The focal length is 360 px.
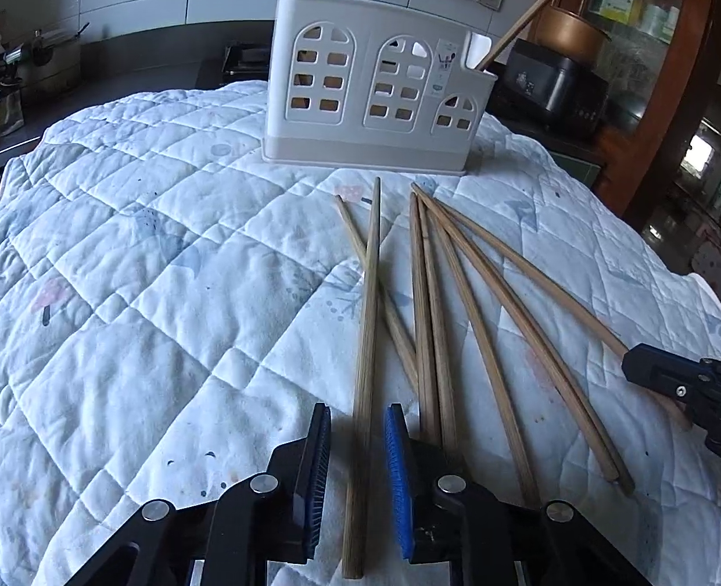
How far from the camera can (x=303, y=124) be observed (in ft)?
0.846

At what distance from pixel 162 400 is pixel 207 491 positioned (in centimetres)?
4.2

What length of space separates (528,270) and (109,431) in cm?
25.4

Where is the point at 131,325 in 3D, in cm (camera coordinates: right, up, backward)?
(-10.7, -1.3, -14.2)

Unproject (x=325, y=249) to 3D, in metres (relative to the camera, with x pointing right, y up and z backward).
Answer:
(-0.020, 0.025, -0.202)

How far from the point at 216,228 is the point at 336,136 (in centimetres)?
13.0

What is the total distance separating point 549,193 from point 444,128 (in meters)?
0.162

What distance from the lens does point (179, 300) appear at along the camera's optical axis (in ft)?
0.518

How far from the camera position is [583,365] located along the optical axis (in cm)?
17.7

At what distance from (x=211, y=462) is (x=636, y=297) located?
1.095 feet

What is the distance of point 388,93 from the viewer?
25.1 cm

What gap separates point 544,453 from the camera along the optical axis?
0.131 m

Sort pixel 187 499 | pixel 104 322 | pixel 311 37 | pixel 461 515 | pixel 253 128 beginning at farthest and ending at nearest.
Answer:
pixel 253 128 > pixel 311 37 > pixel 104 322 > pixel 187 499 > pixel 461 515

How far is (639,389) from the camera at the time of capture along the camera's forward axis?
171 mm

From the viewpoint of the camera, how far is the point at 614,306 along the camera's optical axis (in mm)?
231

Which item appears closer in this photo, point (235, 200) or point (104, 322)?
point (104, 322)

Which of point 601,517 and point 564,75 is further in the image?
point 564,75

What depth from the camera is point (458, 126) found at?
290 mm

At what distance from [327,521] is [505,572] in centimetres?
7.4

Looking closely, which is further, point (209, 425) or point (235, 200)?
point (235, 200)

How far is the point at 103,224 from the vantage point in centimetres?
19.1

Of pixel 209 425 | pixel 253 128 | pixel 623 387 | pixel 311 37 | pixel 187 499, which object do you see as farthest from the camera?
pixel 253 128

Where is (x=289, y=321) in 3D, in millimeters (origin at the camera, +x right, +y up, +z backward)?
(-32, -13, -161)
